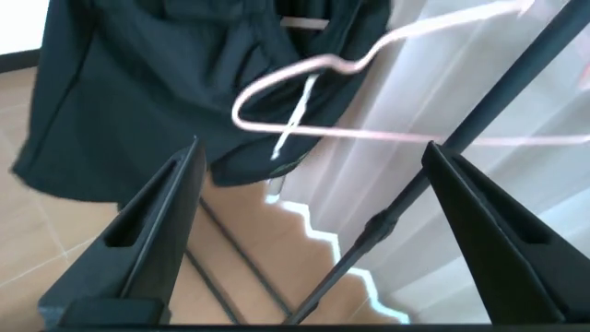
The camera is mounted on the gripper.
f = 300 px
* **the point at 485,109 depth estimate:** 0.264 m.
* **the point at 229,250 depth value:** 1.204 m.
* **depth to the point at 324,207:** 1.219 m.
